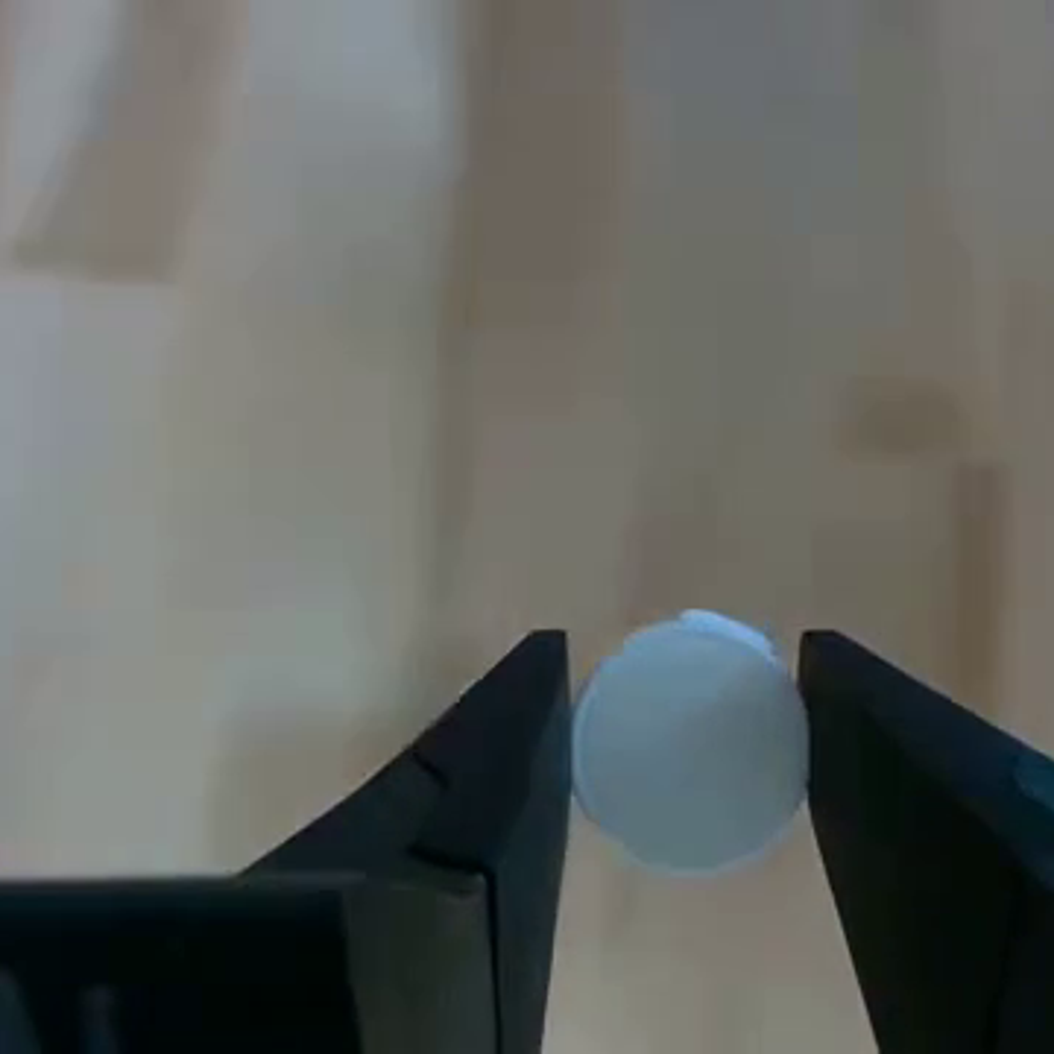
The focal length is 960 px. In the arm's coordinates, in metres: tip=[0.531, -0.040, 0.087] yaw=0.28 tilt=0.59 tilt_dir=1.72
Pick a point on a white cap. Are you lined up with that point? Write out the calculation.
White cap: at (692, 712)
Going straight down, the gripper lands at: (710, 688)
Gap right in the image: about -0.004 m
Gap up in the image: about -0.003 m
Image right, in the arm's axes = (cos(yaw), sin(yaw)) = (cos(0.28), sin(0.28)) = (0.961, 0.276)
Image up, in the arm's axes = (-sin(yaw), cos(yaw)) = (-0.276, 0.961)
Move = gap right * image right + gap up * image up = -0.004 * (0.961, 0.276) + (-0.003) * (-0.276, 0.961) = (-0.003, -0.004) m
Target = tip + move = (0.531, -0.040) + (-0.003, -0.004) = (0.528, -0.044) m
Distance to move = sqrt((-0.003)^2 + (-0.004)^2) = 0.005 m
Lined up (within 0.02 m)? 0.005 < 0.02, so yes
